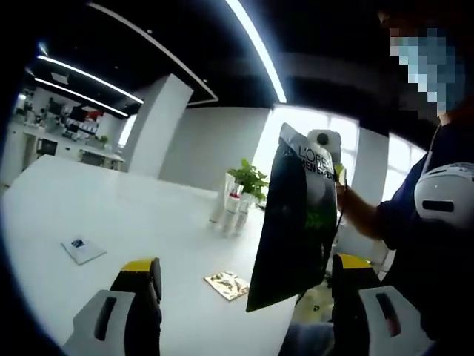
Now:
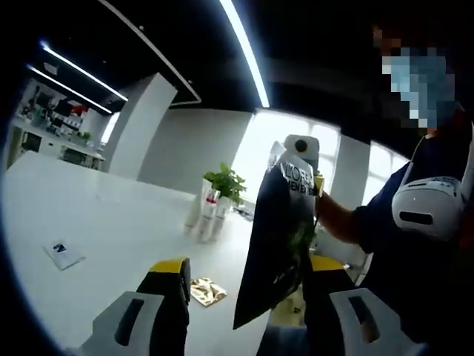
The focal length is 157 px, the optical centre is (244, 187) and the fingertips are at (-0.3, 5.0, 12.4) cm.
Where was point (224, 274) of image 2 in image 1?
[248, 267]
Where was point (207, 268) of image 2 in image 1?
[231, 262]
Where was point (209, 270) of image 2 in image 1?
[233, 264]
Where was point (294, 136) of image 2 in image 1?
[316, 131]
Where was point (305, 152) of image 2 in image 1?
[327, 145]
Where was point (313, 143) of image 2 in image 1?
[335, 137]
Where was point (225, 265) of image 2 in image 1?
[249, 259]
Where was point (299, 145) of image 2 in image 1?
[321, 139]
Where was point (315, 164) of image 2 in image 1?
[337, 157]
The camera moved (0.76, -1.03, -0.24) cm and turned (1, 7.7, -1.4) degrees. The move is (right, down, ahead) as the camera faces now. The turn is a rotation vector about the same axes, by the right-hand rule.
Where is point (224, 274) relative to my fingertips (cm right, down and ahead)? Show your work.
In image 1: (248, 267)
Lens distortion: too large to triangulate
Depth by eye ≈ 30.4 cm
Right of the camera ≈ -4.2 cm
Down from the camera ≈ 18.9 cm
Offset = (right, down, depth) − fingertips = (-4.2, 18.9, 30.4) − (-0.3, 5.0, 12.4) = (-3.9, 13.9, 18.0) cm
Would closing now pinch that exact spot? no
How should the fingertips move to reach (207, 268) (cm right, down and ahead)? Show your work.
In image 1: (231, 262)
Lens distortion: too large to triangulate
Depth by eye ≈ 30.2 cm
Right of the camera ≈ -7.9 cm
Down from the camera ≈ 17.7 cm
Offset = (right, down, depth) − fingertips = (-7.9, 17.7, 30.2) − (-0.3, 5.0, 12.4) = (-7.6, 12.7, 17.8) cm
Would closing now pinch that exact spot? no
